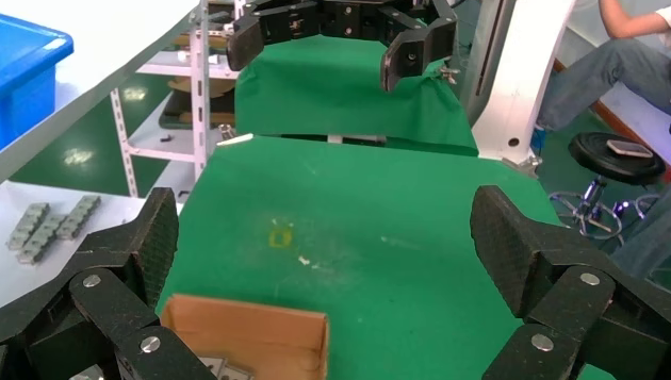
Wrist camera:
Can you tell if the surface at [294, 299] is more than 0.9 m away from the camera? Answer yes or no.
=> no
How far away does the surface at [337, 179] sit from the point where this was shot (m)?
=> about 0.84 m
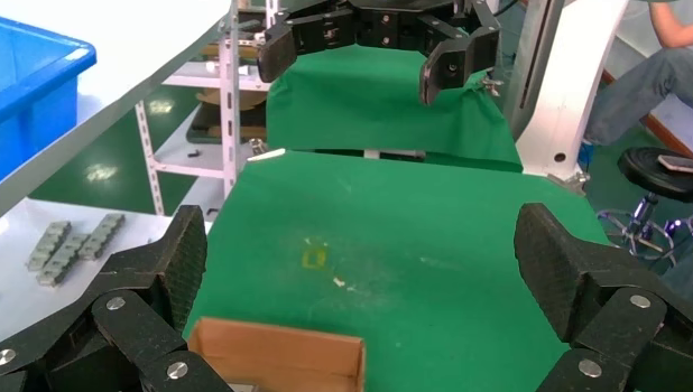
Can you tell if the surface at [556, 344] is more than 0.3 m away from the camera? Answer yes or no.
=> yes
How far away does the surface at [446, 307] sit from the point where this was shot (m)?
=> about 0.65 m
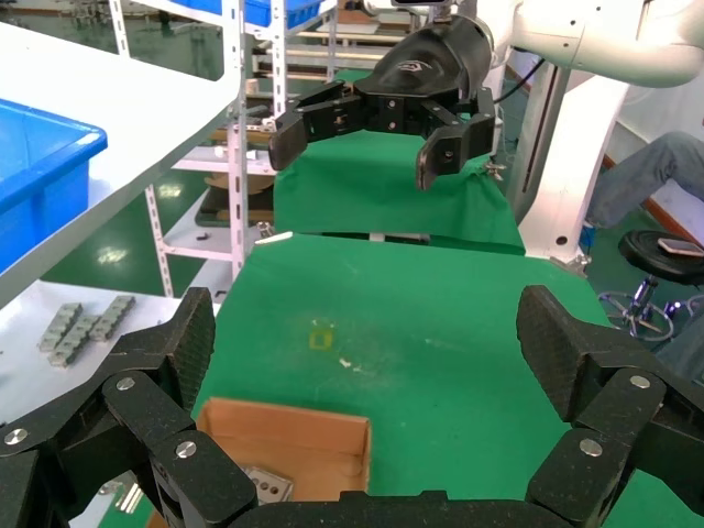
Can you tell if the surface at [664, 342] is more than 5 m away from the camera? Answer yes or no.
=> no
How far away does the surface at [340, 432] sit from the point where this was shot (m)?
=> about 0.51 m
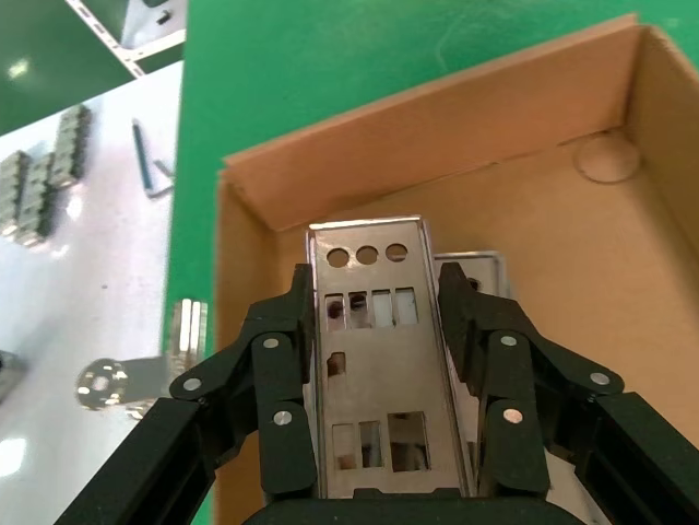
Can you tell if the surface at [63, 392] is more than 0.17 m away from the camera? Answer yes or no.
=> yes
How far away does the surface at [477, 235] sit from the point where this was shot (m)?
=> about 0.22 m
